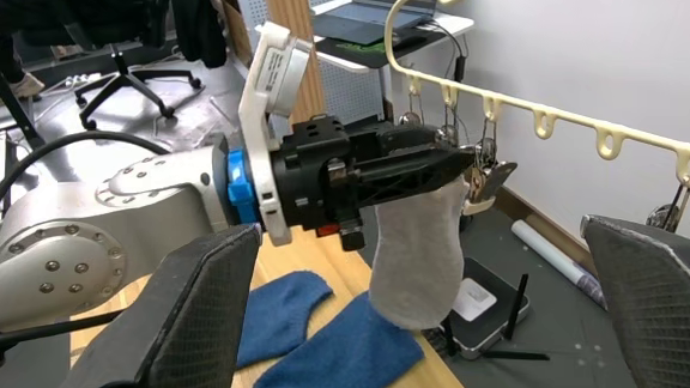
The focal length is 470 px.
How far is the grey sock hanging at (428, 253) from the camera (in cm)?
38.4
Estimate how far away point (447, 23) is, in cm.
119.3
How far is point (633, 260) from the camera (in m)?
0.087
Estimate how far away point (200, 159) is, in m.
0.245
